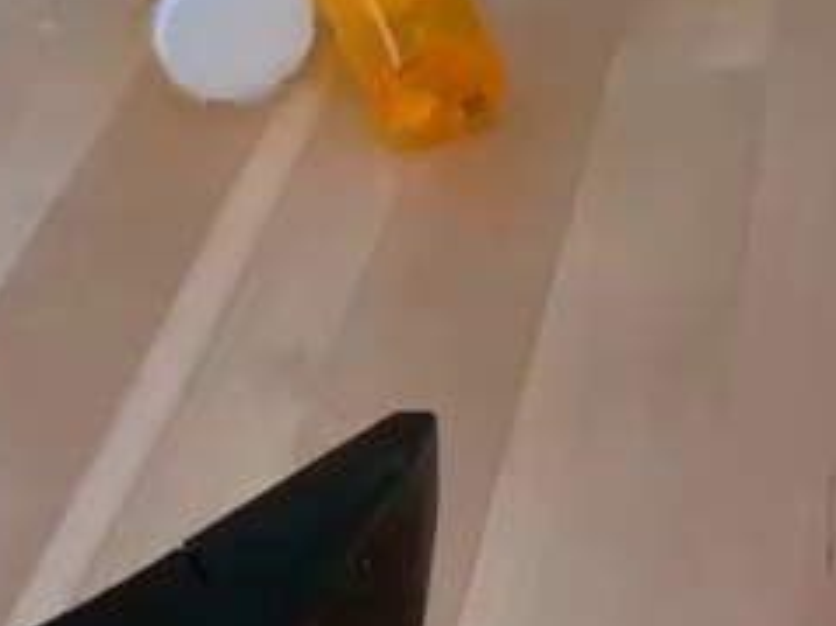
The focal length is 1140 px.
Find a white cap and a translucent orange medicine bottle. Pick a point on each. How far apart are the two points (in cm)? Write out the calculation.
White cap: pixel (232, 15), depth ≈ 31.7 cm
Translucent orange medicine bottle: pixel (418, 54), depth ≈ 30.9 cm
Difference across the image ≈ 5.5 cm
Depth difference = 31.7 - 30.9 = 0.8 cm
Distance = √(difference across the image² + depth difference²) = √(5.5² + 0.8²) = 5.6 cm
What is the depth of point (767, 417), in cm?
27.0
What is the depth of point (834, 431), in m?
0.27
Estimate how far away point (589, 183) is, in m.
0.32
